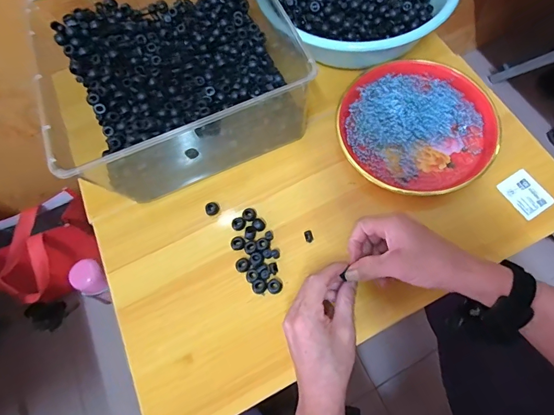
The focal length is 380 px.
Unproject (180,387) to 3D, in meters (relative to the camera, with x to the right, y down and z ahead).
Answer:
(-0.101, 0.194, 0.448)

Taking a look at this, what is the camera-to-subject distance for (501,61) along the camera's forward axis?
3.224 feet

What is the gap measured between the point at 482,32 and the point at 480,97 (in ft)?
2.018

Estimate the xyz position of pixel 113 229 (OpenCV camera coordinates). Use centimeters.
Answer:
(-20.4, 2.5, 51.9)

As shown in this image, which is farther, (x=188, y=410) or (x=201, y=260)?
(x=201, y=260)

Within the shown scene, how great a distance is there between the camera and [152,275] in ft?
1.642

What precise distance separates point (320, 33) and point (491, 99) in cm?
25.8

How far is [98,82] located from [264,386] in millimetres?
441

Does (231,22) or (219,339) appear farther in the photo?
(231,22)

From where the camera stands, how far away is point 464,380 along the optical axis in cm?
50.0

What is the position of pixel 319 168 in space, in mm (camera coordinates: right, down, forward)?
(61, -55, 529)

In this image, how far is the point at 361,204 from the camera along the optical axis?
0.496 meters

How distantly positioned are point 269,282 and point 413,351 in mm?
505

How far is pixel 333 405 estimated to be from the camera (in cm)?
37.3

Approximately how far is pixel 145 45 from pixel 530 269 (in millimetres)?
964

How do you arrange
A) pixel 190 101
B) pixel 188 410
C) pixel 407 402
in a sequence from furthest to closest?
pixel 407 402
pixel 190 101
pixel 188 410

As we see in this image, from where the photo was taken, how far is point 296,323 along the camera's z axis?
1.267 feet

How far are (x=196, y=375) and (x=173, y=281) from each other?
11.1 cm

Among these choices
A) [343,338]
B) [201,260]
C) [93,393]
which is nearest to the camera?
[343,338]

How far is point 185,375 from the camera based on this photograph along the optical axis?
0.453m

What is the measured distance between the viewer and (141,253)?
0.513 metres

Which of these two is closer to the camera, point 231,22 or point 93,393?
point 231,22

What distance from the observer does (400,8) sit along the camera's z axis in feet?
1.740
